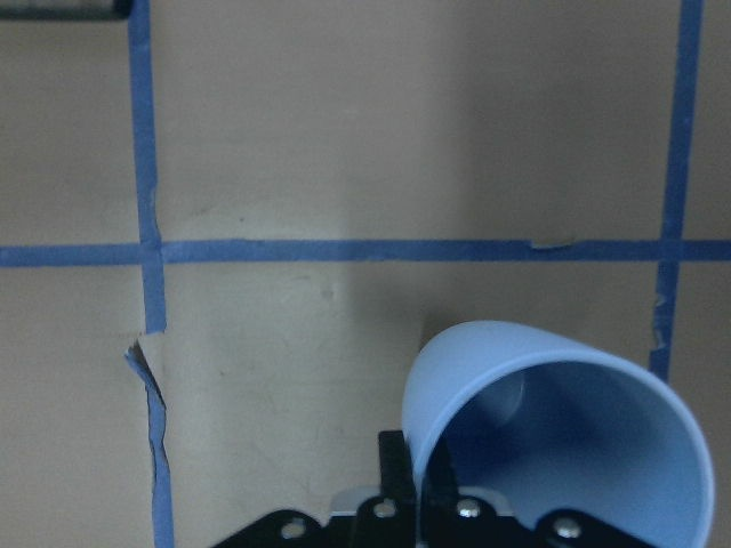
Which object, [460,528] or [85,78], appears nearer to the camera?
[460,528]

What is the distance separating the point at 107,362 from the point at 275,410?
8.3cm

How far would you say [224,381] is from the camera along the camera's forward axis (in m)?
0.253

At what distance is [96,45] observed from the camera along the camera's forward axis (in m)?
0.232

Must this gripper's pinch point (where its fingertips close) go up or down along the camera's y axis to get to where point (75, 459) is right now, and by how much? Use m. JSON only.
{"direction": "down", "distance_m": 0.032}

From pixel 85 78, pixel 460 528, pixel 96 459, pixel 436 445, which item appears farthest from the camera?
pixel 96 459

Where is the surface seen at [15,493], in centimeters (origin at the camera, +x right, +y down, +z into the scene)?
(-17.5, 10.8, 26.1)

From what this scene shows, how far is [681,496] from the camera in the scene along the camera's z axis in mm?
146

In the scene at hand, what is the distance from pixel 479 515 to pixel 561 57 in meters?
0.199

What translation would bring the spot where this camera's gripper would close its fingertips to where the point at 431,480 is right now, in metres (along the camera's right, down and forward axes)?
(0.003, -0.008, -0.031)

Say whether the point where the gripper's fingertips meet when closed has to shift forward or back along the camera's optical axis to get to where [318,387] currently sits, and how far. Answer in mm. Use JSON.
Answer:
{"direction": "forward", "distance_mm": 93}

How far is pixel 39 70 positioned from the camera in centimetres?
23.4

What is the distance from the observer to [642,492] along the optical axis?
15.7 cm

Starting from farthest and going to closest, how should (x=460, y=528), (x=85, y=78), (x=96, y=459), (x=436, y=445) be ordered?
(x=96, y=459)
(x=85, y=78)
(x=436, y=445)
(x=460, y=528)

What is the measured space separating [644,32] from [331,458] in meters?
0.241

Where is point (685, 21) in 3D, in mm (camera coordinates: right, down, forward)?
(138, -111, 229)

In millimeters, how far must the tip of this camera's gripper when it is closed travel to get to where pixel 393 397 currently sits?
93

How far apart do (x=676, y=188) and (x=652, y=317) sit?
0.060 metres

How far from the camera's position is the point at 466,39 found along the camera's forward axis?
9.10 inches

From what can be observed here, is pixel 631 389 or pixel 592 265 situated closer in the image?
pixel 631 389

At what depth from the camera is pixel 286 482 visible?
25.9 cm

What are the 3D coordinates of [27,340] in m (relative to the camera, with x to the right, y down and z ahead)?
(-0.161, 0.031, 0.250)

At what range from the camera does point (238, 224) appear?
0.243 m

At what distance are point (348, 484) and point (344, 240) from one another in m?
0.120

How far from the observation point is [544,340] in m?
0.178

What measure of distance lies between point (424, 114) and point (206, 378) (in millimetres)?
159
